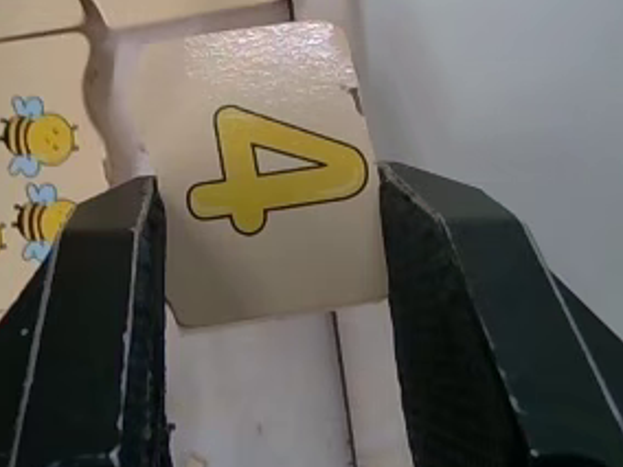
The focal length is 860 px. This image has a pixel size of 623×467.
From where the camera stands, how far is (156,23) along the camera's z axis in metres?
0.110

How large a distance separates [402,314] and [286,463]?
0.143 ft

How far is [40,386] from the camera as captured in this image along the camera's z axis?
0.065 meters

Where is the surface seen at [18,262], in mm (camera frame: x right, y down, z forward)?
(-39, 4, 112)

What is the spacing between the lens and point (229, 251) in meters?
0.098

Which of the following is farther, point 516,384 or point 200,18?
point 200,18

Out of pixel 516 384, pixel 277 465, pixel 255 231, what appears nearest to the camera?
pixel 516 384

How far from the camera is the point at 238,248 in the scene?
98 mm

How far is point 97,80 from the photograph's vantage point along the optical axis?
110 mm

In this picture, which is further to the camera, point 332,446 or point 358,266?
point 332,446

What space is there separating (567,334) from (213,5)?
0.207ft

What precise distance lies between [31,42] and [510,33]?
66 mm

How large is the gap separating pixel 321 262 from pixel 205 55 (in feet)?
0.091

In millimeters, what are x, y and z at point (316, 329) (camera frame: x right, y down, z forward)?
(0, 14, 126)

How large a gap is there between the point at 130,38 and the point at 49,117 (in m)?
0.015

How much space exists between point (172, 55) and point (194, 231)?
2.1 centimetres

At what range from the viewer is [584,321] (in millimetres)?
73

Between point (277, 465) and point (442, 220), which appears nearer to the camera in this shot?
point (442, 220)

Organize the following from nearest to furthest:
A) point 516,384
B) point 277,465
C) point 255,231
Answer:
point 516,384, point 255,231, point 277,465

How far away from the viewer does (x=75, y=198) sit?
0.112 meters

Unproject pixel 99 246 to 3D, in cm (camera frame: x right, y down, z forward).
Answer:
(-2.0, 0.1, 8.0)

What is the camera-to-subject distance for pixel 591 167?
0.131m

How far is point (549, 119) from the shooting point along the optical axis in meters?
0.128
